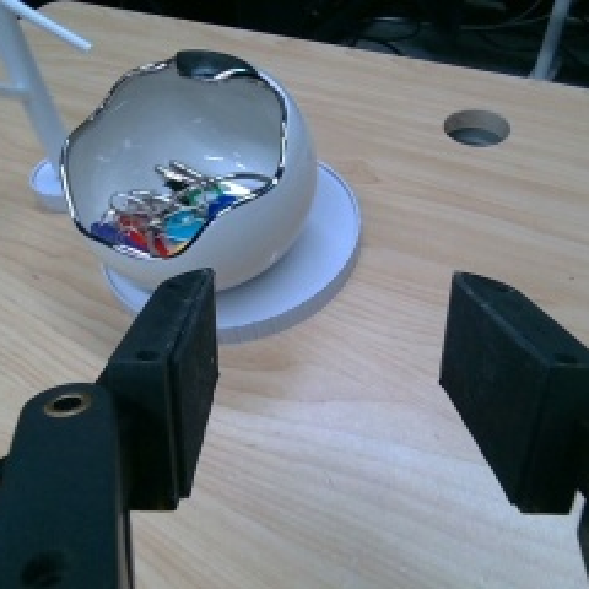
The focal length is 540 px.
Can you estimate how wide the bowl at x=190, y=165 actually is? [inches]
4.9 inches
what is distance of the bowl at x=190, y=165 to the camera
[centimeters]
33.6 centimeters
